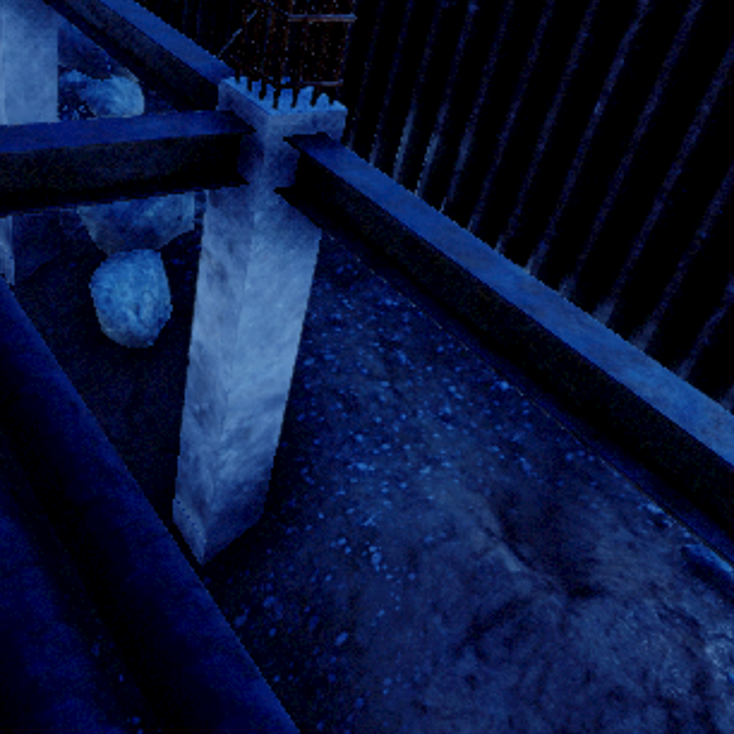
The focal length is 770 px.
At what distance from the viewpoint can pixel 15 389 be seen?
20.6ft

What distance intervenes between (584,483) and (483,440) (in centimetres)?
105

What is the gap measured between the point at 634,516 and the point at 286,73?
820 centimetres

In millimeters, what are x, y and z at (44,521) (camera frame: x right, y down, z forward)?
(-3073, 1455, 7188)

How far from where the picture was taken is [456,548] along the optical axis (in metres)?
6.80

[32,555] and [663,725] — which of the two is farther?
[663,725]

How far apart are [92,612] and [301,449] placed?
242 centimetres

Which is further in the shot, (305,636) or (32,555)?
(305,636)

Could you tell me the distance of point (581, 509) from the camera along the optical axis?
7423mm

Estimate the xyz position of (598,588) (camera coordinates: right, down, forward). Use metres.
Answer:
(1.90, 1.83, 6.58)

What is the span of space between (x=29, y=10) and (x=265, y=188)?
5.02 m

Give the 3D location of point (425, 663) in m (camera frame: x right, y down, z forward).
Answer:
(0.45, 2.36, 6.31)

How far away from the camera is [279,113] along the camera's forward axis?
459 centimetres

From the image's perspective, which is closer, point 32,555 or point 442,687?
point 32,555

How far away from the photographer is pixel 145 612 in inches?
197

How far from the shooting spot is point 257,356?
5.84 m

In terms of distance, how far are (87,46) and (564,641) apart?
11828 mm

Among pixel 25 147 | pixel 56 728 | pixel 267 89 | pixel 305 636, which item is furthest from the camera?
pixel 305 636

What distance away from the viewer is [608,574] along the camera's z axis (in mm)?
6691

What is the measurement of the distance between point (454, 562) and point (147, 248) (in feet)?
18.1

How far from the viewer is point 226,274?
544 cm

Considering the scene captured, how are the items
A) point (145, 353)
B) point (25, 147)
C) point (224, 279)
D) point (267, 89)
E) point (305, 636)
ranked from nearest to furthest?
point (25, 147)
point (267, 89)
point (224, 279)
point (305, 636)
point (145, 353)

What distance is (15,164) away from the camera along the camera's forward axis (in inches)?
158
